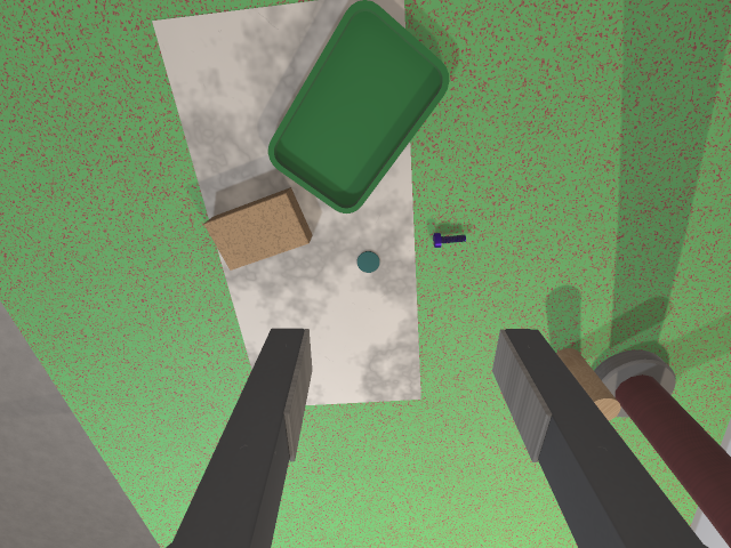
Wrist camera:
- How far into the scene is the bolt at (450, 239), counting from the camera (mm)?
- approx. 378 mm
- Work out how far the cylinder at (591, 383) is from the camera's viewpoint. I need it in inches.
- approx. 15.4 in
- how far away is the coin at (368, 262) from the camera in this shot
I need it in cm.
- approx. 39.9 cm
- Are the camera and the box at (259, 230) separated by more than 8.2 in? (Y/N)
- Y
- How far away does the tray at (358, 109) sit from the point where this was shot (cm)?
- approx. 33.4 cm
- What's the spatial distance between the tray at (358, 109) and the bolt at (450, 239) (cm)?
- approx. 15.2 cm
